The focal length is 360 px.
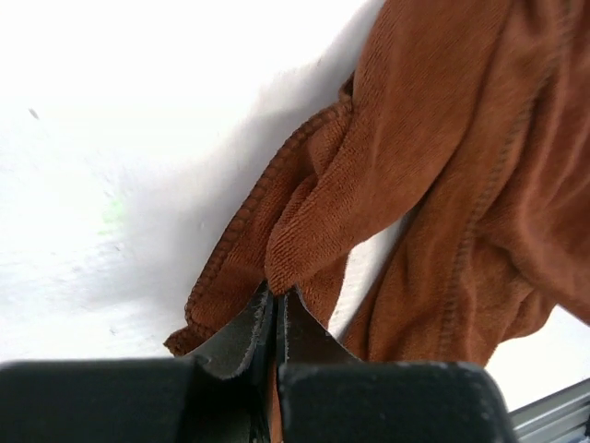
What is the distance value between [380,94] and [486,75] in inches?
2.40

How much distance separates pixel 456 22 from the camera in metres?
0.159

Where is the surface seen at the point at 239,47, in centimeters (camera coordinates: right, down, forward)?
(-2.6, -7.5, 15.1)

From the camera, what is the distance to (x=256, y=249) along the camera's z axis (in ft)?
0.481

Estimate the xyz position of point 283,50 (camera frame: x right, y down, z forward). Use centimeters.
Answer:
(-0.8, -7.6, 15.7)

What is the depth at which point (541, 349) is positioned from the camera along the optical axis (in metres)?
0.301

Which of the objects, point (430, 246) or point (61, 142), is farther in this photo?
point (430, 246)

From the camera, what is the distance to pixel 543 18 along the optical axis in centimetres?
16.7

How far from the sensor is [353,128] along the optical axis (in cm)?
15.0

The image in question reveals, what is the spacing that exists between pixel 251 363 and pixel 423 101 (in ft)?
0.468

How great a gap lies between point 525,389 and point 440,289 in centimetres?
19.6

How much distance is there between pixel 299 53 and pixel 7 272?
0.514 feet

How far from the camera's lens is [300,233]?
0.137 m

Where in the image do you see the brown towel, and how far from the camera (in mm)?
[370, 175], 156 mm

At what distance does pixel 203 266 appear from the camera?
17.8cm

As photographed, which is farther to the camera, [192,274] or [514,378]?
[514,378]

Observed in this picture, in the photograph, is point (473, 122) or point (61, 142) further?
point (473, 122)

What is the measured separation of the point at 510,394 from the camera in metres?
0.308
